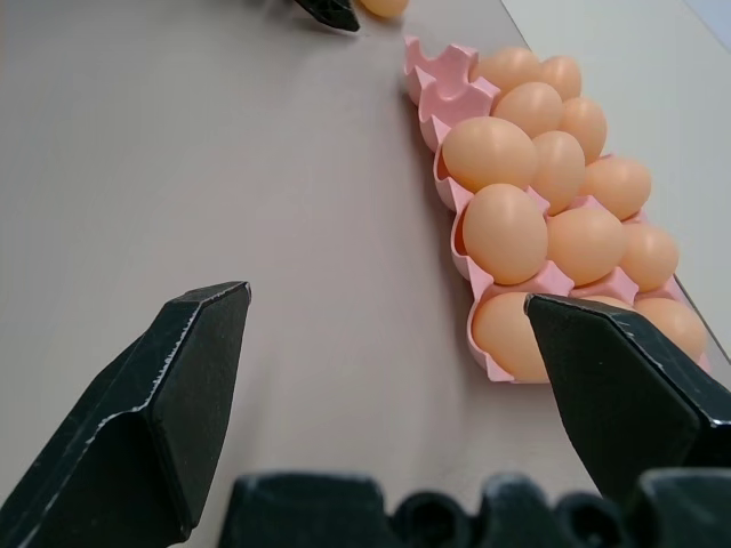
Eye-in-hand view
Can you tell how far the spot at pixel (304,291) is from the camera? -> about 205 mm
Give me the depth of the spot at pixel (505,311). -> about 199 mm
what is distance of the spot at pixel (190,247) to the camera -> about 199 mm
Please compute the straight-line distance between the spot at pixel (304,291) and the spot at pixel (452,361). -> about 77 mm
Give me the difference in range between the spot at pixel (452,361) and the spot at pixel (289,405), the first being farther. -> about 38 mm
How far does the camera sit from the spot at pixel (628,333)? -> about 71 mm
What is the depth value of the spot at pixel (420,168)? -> about 276 mm
